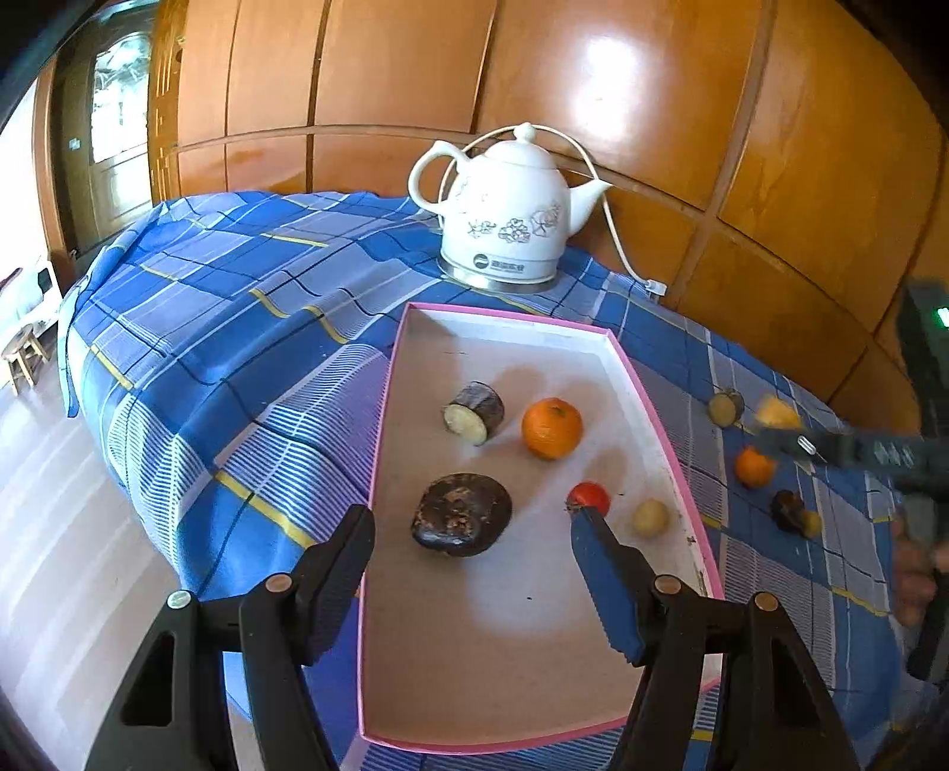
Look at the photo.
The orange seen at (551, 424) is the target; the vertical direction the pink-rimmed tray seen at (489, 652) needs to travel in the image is up.
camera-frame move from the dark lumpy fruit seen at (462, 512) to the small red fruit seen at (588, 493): 7 centimeters right, 0 centimeters up and 3 centimeters forward
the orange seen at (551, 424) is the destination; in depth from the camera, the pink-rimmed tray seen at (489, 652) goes farther
